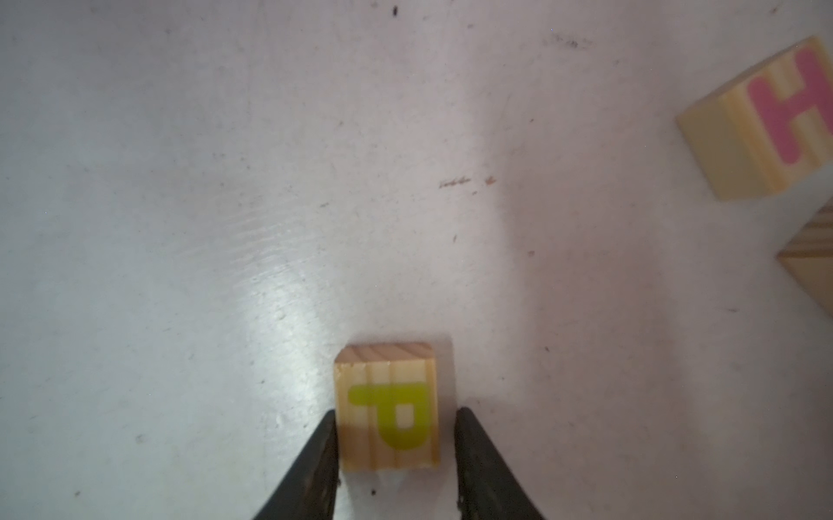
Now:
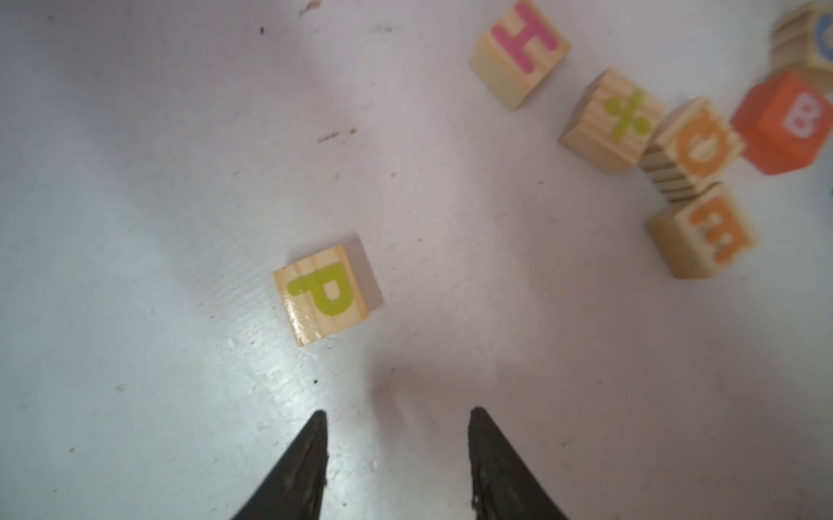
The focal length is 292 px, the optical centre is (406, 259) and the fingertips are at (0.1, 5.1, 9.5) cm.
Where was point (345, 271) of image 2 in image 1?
[430, 396]
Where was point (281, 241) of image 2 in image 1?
[365, 307]
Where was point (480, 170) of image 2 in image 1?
[652, 274]
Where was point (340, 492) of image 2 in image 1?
out of view
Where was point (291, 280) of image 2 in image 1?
[356, 384]
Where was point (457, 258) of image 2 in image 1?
[591, 385]
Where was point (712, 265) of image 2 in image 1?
out of view
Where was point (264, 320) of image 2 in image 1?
[323, 403]
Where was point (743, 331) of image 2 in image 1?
out of view
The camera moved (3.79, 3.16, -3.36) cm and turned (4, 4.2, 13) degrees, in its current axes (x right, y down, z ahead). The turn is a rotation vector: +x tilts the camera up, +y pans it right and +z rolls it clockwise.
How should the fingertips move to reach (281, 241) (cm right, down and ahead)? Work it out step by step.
Same point in image 1: (365, 307)
Lens distortion: small
Corrected for the turn = (365, 307) rotated by (-4, -4.2, -13) degrees = (357, 339)
Shift in y = 339 - 241 = 98 px
Pixels from centre = 339 - 259 = 80 px
Depth = (focal length * move down - pixels from centre * move ahead) / shift = (292 * 3.16 - 80 * (-3.36)) / 98 = (922.72 - (-268.8)) / 98 = 1191.52 / 98 = 12.2 cm
Right of the camera = (x - centre x) * depth / focal length = (281 - 406) * 12.2 / 292 = -5.2 cm
Down from the camera = (y - centre y) * depth / focal length = (241 - 259) * 12.2 / 292 = -0.8 cm
From the fingertips = (right, down, depth) - fingertips = (-5.2, -0.8, 12.2) - (0.1, 5.1, 9.5) = (-5.3, -5.9, 2.7) cm
If I closed now, would that point be between the fingertips? no
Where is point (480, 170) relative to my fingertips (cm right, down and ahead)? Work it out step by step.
Same point in image 1: (652, 274)
Lens distortion: small
Corrected for the turn = (652, 274) rotated by (-4, -4.2, -13) degrees = (617, 243)
Shift in x = 617 - 480 = 137 px
Pixels from centre = 617 - 406 = 211 px
Depth = (focal length * move right - pixels from centre * move ahead) / shift = (292 * 3.79 - 211 * (-3.36)) / 137 = (1106.68 - (-708.96)) / 137 = 1815.64 / 137 = 13.3 cm
Right of the camera ≈ 3.4 cm
Down from the camera ≈ -3.8 cm
From the fingertips = (right, down, depth) - fingertips = (3.4, -3.8, 13.3) - (0.1, 5.1, 9.5) = (3.3, -8.9, 3.8) cm
If I closed now, would that point be between the fingertips? no
